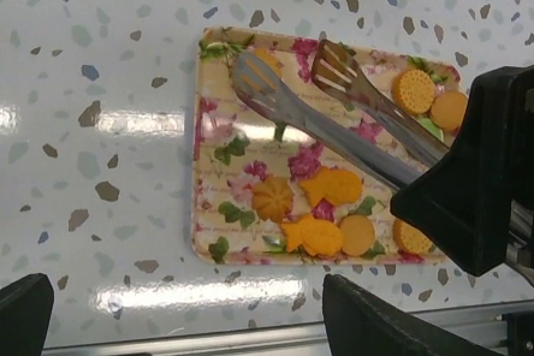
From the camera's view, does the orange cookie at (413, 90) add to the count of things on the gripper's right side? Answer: yes
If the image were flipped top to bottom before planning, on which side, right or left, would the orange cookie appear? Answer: right
